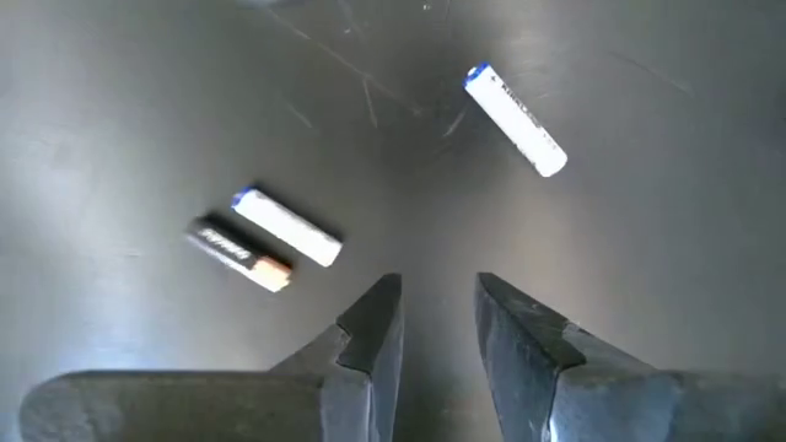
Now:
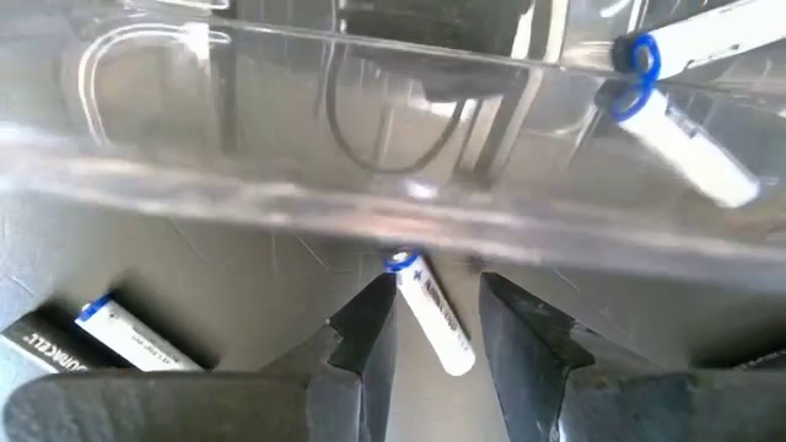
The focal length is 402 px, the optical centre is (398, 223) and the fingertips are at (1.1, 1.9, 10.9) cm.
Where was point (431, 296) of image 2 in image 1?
[510, 96]
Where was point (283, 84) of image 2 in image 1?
out of view
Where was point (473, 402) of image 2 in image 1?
[574, 209]
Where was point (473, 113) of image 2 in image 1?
out of view
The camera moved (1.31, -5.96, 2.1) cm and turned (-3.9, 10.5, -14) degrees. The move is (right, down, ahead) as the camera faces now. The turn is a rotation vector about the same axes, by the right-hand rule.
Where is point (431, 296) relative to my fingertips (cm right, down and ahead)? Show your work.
Match in image 1: (510, 96)
Lens distortion: small
Corrected for the turn = (510, 96) rotated by (3.9, -10.5, 14) degrees = (466, 93)
Disparity in y = 93 - 296 = -203 px
Pixels from centre = 93 - 223 = -130 px
Depth = (focal length * move down - pixels from centre * move ahead) / disparity = (402 * (-5.96) - (-130) * 2.1) / (-203) = (-2395.92 - (-273)) / (-203) = -2122.92 / (-203) = 10.5 cm
Right of the camera = (x - centre x) * depth / focal length = (431 - 398) * 10.5 / 402 = 0.9 cm
Down from the camera = (y - centre y) * depth / focal length = (296 - 223) * 10.5 / 402 = 1.9 cm
Offset = (right, down, depth) - fingertips = (0.9, 1.9, 10.5) - (1.1, 1.9, 10.9) = (-0.2, 0.0, -0.4) cm
Would the fingertips close on that exact spot? yes
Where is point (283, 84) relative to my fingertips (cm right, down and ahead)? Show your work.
Match in image 1: out of view, so can't triangulate
Depth ≈ 9.8 cm
Right of the camera = (x - centre x) * depth / focal length = (283 - 398) * 9.8 / 402 = -2.8 cm
Down from the camera = (y - centre y) * depth / focal length = (84 - 223) * 9.8 / 402 = -3.4 cm
Offset = (right, down, depth) - fingertips = (-2.8, -3.4, 9.8) - (1.1, 1.9, 10.9) = (-3.9, -5.3, -1.1) cm
Would the fingertips close on that exact spot? no
